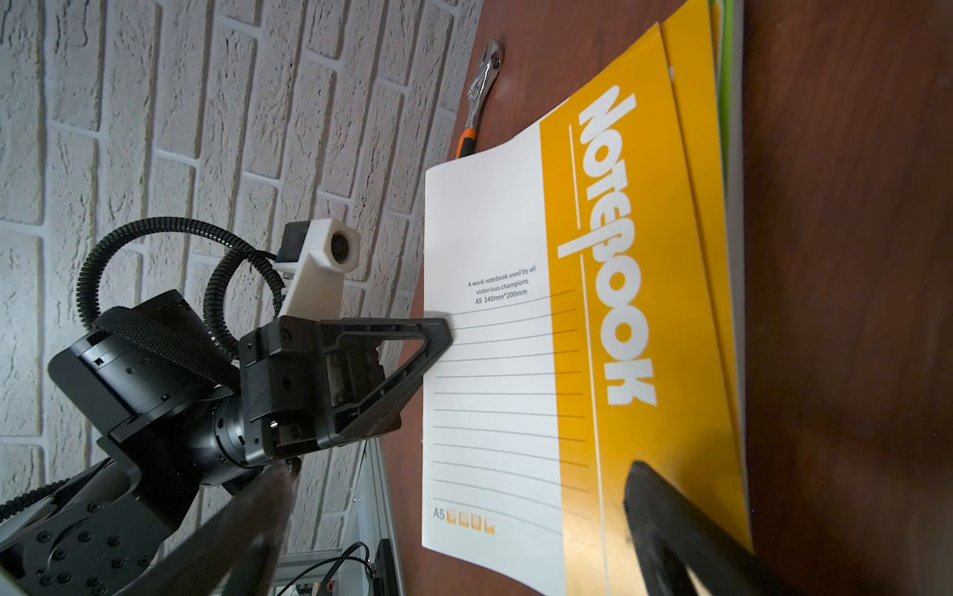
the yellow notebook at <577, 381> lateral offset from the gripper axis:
Right by 1.9 in
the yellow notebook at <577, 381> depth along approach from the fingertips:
2.0 in
